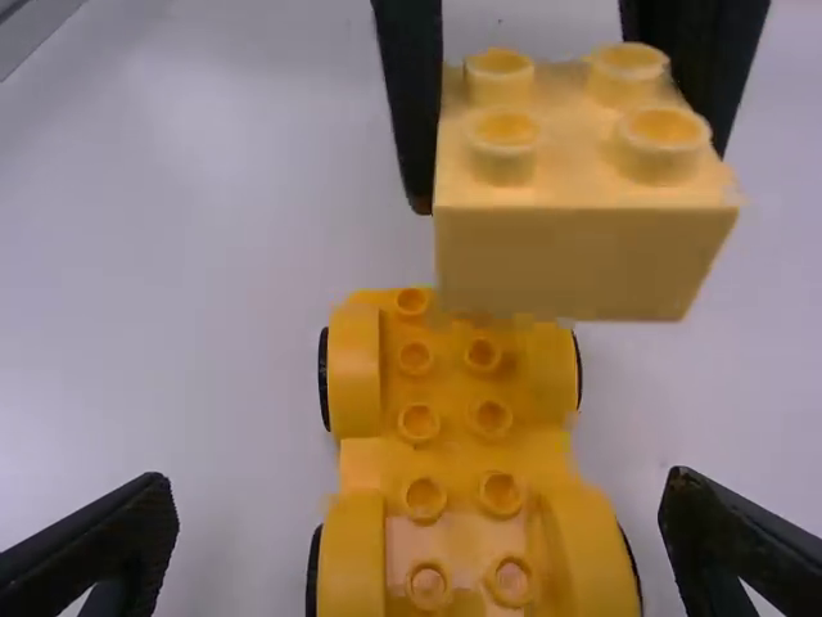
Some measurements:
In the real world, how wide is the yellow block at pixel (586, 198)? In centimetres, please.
I'd put it at 3.1 centimetres.

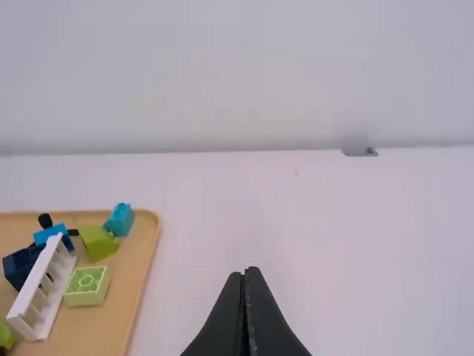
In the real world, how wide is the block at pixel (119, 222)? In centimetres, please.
I'd put it at 3.1 centimetres.

